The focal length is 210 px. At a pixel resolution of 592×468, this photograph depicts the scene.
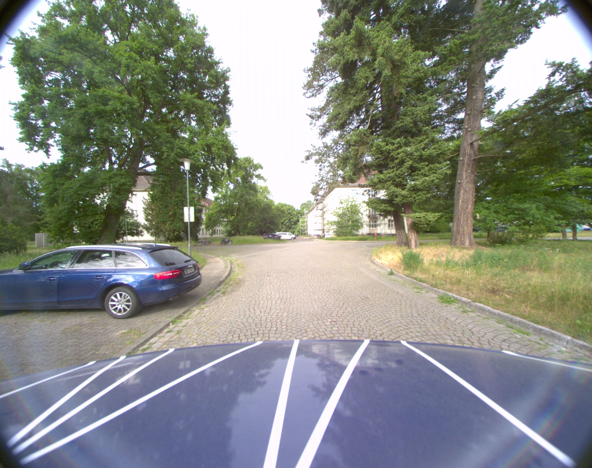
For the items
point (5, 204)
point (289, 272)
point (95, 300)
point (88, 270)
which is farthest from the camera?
point (5, 204)

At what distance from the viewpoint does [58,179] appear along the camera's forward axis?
19.0m

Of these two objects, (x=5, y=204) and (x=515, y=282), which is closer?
(x=515, y=282)

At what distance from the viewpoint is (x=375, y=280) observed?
745 centimetres

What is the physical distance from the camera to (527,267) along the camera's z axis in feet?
20.5

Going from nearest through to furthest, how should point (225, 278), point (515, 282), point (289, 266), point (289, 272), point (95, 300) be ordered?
point (95, 300), point (515, 282), point (225, 278), point (289, 272), point (289, 266)

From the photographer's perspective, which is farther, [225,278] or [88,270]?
[225,278]

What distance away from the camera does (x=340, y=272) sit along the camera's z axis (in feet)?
28.7

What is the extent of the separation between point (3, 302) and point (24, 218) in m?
92.8

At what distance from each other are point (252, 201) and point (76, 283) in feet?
165

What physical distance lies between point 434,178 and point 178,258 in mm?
10956

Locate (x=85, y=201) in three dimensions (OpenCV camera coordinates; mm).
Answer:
(-15676, -2550, 15375)

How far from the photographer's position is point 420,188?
33.7 feet

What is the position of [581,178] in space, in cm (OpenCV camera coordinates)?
(2382, -484, 1743)

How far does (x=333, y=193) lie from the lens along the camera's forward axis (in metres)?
49.4

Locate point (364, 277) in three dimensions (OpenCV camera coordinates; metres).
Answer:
(2.50, 1.55, 7.77)

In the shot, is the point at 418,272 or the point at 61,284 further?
the point at 418,272

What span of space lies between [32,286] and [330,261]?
10.7 metres

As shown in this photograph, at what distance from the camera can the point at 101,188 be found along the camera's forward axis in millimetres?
15330

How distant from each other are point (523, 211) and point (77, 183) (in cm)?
3075

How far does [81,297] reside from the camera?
3952 mm

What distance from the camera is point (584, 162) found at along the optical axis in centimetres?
1845

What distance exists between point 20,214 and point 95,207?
70.7 m
